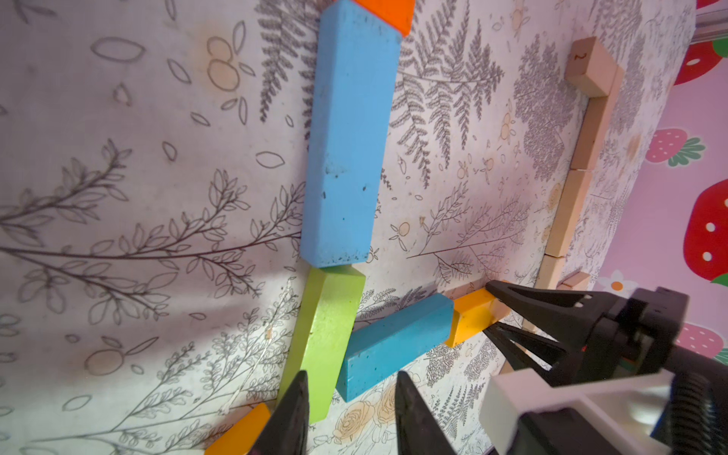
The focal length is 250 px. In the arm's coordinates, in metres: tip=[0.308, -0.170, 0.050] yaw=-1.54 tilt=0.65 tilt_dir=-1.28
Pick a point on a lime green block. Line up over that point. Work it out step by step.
Lime green block: pixel (327, 338)
Where the gripper would land: (322, 342)
Gap right in the image ≈ 0.002 m
Gap up in the image ≈ 0.000 m
Image right, in the arm's axes = (cos(yaw), sin(yaw)) = (cos(-1.54), sin(-1.54)) = (0.031, -1.000)
Image up, in the arm's axes = (-sin(yaw), cos(yaw)) = (1.000, 0.031)
Move = gap right · image right + gap up · image up = 0.002 · (0.031, -1.000) + 0.000 · (1.000, 0.031) = (0.000, -0.002) m
New position = tip + move = (0.308, -0.170) + (0.000, -0.002) = (0.308, -0.172) m
Distance to move = √(0.000² + (-0.002)²) = 0.002 m
Lined up before moving (within 0.02 m)? 0.002 < 0.02, so yes
